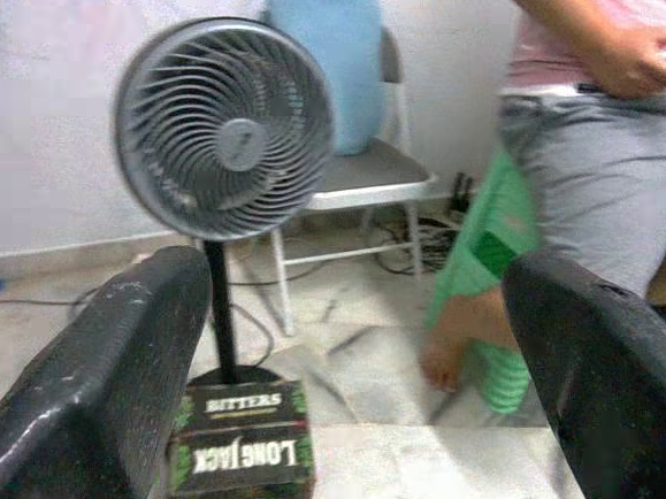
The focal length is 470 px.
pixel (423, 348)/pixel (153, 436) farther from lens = pixel (423, 348)
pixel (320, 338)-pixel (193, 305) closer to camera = pixel (193, 305)
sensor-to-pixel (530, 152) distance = 797 millimetres
